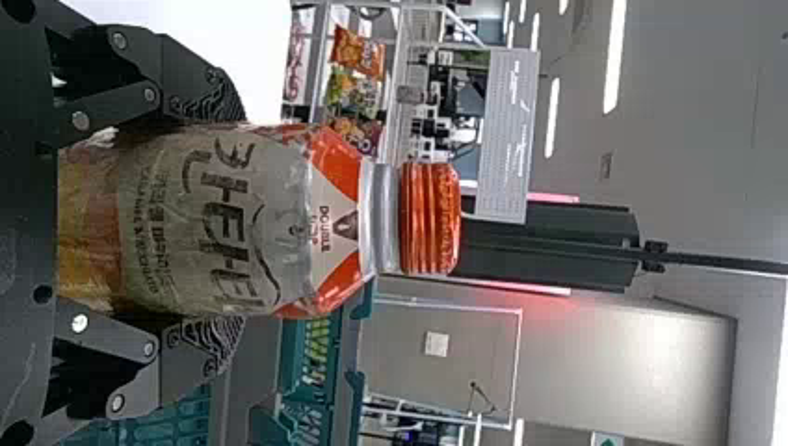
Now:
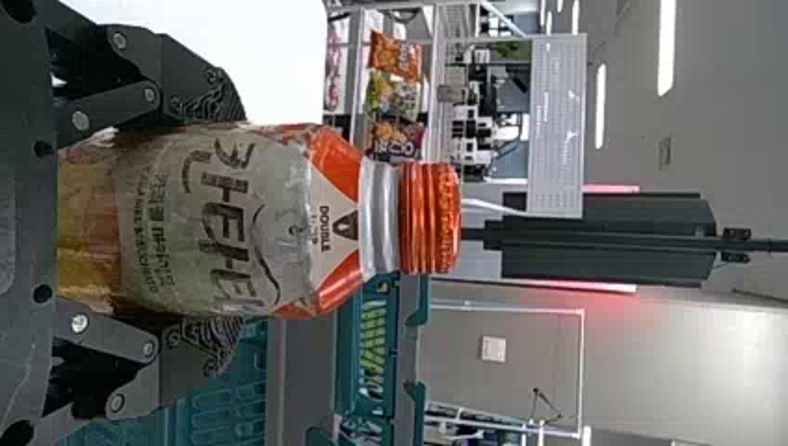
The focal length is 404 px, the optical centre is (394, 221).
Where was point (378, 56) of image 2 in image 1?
[341, 51]
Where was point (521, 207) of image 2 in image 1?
[470, 210]
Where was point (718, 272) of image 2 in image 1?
[638, 280]
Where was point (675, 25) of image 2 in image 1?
[622, 49]
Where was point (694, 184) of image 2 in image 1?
[626, 199]
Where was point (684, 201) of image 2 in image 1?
[615, 214]
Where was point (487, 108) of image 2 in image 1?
[447, 109]
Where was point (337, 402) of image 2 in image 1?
[279, 383]
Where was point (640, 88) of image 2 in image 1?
[587, 105]
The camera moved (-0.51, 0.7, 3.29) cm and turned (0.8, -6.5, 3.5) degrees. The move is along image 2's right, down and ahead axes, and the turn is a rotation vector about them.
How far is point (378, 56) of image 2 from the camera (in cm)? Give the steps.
Match in image 1: (341, 51)
Lens distortion: small
Without the rotation = (341, 51) rotated by (-0.8, 6.5, -3.5) degrees = (377, 61)
Parallax in y = 61 - 56 = 5 px, too small to triangulate
Depth ≈ 154.9 cm
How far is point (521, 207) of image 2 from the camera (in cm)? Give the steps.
Match in image 1: (470, 210)
Lens distortion: small
Without the rotation = (470, 210) rotated by (-0.8, 6.5, -3.5) degrees = (518, 209)
Parallax in x = 518 - 521 = -3 px, too small to triangulate
Depth ≈ 155.5 cm
